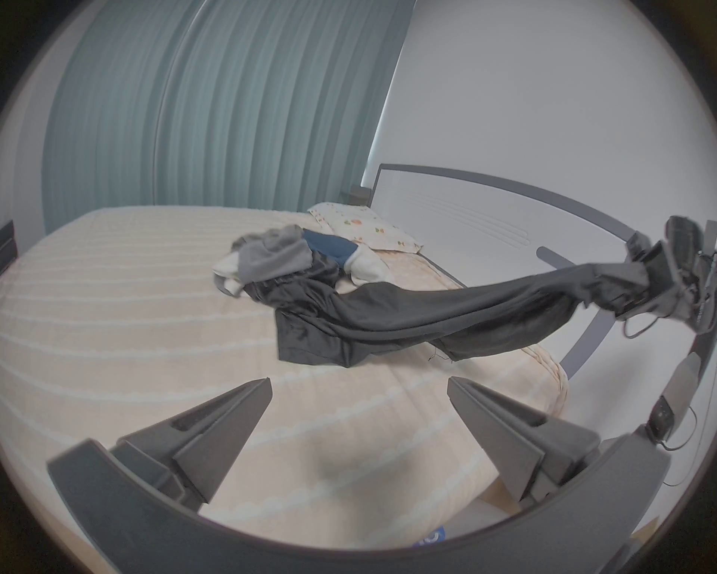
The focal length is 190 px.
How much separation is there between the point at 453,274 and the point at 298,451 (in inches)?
30.58

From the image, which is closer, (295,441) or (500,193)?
(295,441)

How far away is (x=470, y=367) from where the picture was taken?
0.358 m

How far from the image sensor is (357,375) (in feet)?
0.969

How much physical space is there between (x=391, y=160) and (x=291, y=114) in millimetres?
828

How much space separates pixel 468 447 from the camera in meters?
0.207

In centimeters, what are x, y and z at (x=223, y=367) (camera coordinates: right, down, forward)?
(-19.8, 11.8, 23.7)

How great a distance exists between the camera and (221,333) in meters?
0.286

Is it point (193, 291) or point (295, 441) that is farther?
point (193, 291)

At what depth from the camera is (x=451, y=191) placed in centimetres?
74.3

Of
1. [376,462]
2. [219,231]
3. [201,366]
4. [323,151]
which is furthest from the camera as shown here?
[323,151]

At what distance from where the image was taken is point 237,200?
4.232ft

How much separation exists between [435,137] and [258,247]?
1.030 metres

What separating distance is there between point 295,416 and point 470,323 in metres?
0.250

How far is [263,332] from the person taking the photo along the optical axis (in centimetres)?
32.0

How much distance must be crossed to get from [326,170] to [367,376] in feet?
5.384

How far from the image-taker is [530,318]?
0.604 ft

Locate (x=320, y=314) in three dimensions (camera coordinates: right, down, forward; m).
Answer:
(-0.072, 0.052, 0.366)

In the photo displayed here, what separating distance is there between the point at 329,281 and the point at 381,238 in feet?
1.590

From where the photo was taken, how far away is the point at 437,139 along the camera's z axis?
31.79 inches

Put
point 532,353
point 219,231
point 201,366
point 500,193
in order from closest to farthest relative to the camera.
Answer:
1. point 201,366
2. point 532,353
3. point 500,193
4. point 219,231

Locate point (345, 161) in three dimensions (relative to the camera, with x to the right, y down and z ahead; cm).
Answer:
(-10.2, -106.2, 147.7)

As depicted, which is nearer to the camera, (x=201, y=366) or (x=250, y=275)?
(x=201, y=366)
